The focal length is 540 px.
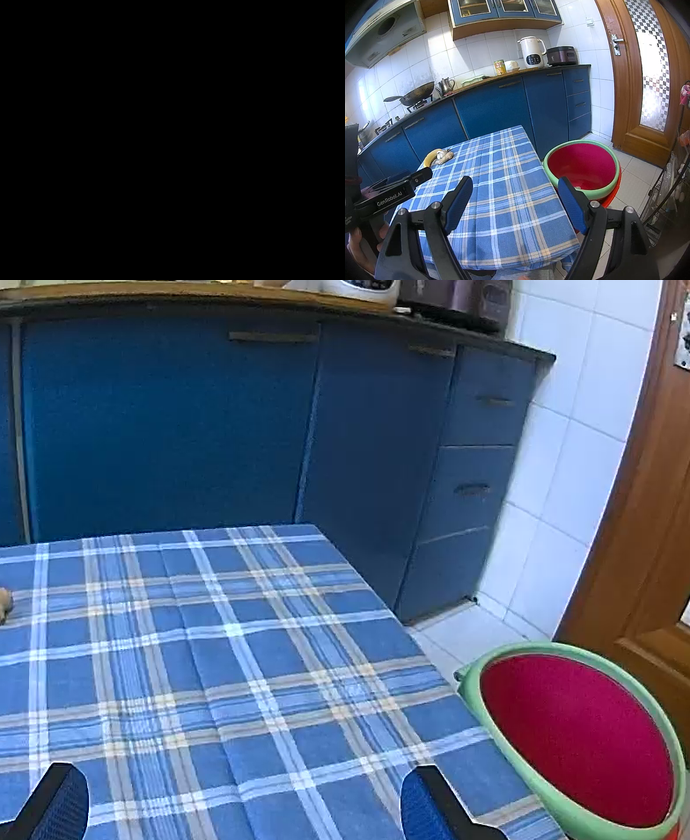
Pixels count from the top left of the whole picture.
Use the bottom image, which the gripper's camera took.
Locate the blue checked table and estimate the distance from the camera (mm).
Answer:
(174, 733), 314 mm

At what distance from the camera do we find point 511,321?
136.8 centimetres

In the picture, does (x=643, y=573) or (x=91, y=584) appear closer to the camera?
(x=91, y=584)

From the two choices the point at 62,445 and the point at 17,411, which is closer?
the point at 17,411

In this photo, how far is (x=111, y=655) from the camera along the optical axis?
36.7 centimetres

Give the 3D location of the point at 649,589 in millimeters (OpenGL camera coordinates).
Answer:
(735, -47, -1154)

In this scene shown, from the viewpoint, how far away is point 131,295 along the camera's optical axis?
0.58m

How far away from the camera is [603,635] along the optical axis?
49.49 inches

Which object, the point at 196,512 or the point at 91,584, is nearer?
the point at 91,584

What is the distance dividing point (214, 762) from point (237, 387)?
0.60m

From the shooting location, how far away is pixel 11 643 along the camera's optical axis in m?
0.35

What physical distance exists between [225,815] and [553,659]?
15.49 inches

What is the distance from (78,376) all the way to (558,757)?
0.73m

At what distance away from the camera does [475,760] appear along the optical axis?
34.6 centimetres

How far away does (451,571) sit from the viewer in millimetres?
1479

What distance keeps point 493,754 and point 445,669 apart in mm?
1015

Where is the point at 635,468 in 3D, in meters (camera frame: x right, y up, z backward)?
(0.676, 0.226, -1.120)

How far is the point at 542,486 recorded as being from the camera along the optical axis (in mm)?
1430
